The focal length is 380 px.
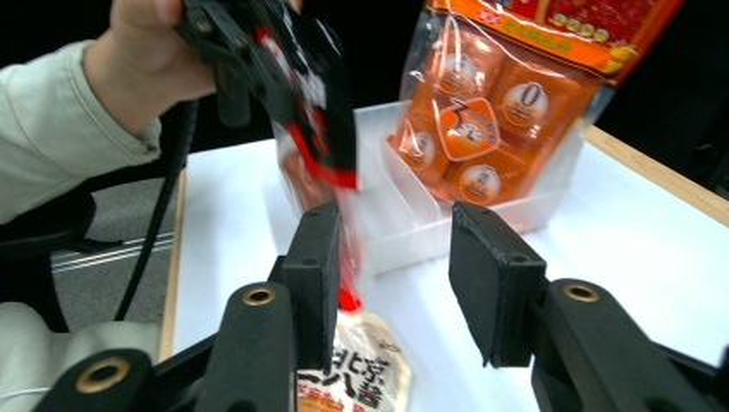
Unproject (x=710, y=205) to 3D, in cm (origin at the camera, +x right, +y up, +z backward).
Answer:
(37.4, 0.1, -40.0)

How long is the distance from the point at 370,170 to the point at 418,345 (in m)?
0.200

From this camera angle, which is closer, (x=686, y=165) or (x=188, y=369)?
(x=188, y=369)

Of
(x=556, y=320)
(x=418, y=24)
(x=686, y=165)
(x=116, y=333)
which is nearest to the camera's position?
(x=556, y=320)

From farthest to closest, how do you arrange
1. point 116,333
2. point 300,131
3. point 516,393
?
1. point 116,333
2. point 516,393
3. point 300,131

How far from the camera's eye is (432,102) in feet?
1.151

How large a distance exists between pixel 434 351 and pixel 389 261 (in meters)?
0.079

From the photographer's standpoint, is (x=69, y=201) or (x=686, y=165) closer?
(x=69, y=201)

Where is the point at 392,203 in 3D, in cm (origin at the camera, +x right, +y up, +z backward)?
(3.0, 0.2, -39.2)

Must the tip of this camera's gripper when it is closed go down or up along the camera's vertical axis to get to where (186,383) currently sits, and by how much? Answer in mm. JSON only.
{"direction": "down", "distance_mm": 25}

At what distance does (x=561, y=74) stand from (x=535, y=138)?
0.181 feet

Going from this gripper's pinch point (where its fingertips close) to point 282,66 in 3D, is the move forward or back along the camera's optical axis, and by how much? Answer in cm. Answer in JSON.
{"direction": "forward", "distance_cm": 7.1}

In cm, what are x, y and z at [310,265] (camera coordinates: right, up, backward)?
(-1.1, -1.2, -7.4)

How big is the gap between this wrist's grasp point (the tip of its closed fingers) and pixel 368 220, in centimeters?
27.0

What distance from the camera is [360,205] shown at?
0.401 metres

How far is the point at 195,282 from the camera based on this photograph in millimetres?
328

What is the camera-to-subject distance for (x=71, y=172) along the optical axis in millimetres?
332

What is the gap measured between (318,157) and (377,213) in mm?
213

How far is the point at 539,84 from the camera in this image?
1.043 ft

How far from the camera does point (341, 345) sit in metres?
0.268

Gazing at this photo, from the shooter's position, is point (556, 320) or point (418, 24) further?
point (418, 24)

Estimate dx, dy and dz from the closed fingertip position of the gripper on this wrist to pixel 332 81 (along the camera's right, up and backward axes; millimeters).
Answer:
(-23, 64, -60)

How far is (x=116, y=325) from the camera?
1.305 ft

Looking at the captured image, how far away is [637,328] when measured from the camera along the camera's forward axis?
0.191 feet

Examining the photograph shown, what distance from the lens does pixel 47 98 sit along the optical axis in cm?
29.2

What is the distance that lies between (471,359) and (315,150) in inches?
7.41

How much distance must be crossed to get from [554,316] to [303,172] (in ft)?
0.495
